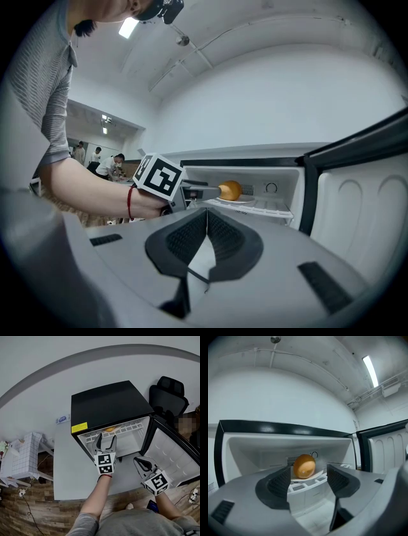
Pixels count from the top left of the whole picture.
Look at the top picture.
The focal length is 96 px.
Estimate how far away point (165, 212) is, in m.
0.175
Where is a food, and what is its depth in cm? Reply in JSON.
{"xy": [231, 189], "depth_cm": 29.6}
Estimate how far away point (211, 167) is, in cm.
29.8
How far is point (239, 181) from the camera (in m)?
0.451
